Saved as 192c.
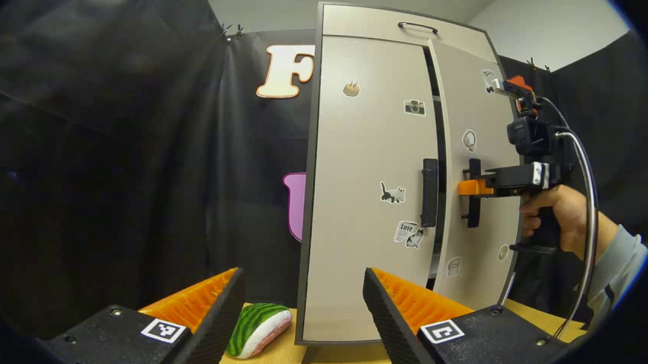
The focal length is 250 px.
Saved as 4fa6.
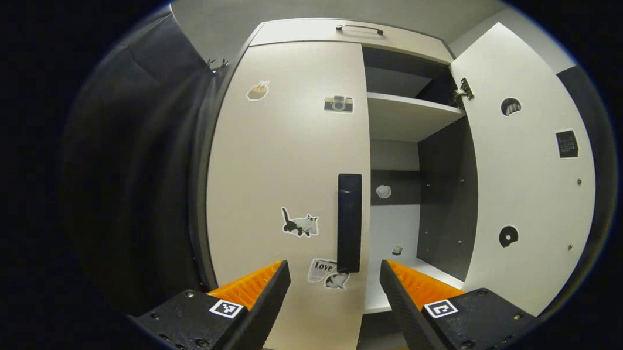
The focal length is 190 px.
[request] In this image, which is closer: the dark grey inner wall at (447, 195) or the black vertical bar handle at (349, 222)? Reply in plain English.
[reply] Comparing the dark grey inner wall at (447, 195) with the black vertical bar handle at (349, 222), the nearer to the camera is the black vertical bar handle.
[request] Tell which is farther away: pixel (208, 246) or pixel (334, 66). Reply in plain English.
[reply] Out of pixel (208, 246) and pixel (334, 66), the one further from the camera is pixel (334, 66).
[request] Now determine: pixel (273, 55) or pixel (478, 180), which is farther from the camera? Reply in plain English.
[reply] In this photo, of pixel (273, 55) and pixel (478, 180), the more distant one is pixel (273, 55).
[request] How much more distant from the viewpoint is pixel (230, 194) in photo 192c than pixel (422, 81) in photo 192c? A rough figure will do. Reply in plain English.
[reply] With pixel (422, 81) in photo 192c set to zero depth, pixel (230, 194) in photo 192c sits at 41 centimeters.
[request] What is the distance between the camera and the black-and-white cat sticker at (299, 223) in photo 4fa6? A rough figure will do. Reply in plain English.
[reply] The photo places the black-and-white cat sticker at (299, 223) in photo 4fa6 at a depth of 25 centimeters.
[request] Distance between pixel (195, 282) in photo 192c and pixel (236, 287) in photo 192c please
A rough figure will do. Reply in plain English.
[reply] Going straight from pixel (195, 282) in photo 192c to pixel (236, 287) in photo 192c covers 87 centimeters.
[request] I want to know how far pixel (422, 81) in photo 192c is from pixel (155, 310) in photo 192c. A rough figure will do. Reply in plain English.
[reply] Between pixel (422, 81) in photo 192c and pixel (155, 310) in photo 192c, the distance is 59 centimeters.
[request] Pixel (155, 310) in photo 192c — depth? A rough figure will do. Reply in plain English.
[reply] Pixel (155, 310) in photo 192c is at a depth of 8 centimeters.
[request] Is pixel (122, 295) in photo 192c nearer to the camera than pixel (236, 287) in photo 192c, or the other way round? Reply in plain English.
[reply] Out of pixel (236, 287) in photo 192c and pixel (122, 295) in photo 192c, closest to the camera is pixel (236, 287) in photo 192c.
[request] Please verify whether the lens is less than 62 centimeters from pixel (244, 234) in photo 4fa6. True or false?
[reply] true
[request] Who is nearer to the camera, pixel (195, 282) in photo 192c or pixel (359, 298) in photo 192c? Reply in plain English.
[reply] Of the two, pixel (195, 282) in photo 192c and pixel (359, 298) in photo 192c, the one nearest the camera is pixel (359, 298) in photo 192c.
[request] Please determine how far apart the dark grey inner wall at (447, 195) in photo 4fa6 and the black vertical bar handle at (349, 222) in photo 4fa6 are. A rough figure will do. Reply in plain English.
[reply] From the dark grey inner wall at (447, 195) in photo 4fa6 to the black vertical bar handle at (349, 222) in photo 4fa6 it is 33 centimeters.
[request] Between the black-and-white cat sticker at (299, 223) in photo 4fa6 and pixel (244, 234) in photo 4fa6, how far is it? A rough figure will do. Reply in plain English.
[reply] The black-and-white cat sticker at (299, 223) in photo 4fa6 lies at a distance from pixel (244, 234) in photo 4fa6 of about 9 centimeters.
